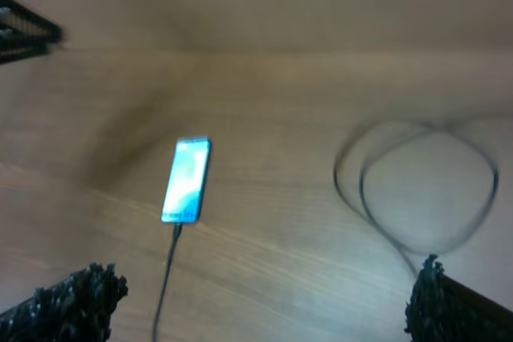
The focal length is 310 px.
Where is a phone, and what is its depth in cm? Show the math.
Pixel: (191, 155)
Edges: (179, 222), (194, 138)
Apparent size = √((194 − 179)² + (222 − 138)²) = 85 px
True size ≈ 16.5 cm
Depth = focal length × true size ÷ apparent size = 310 × 16.5 ÷ 85 = 60.2 cm
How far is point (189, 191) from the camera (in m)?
0.55
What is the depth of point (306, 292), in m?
0.42
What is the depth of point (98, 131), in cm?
71.5
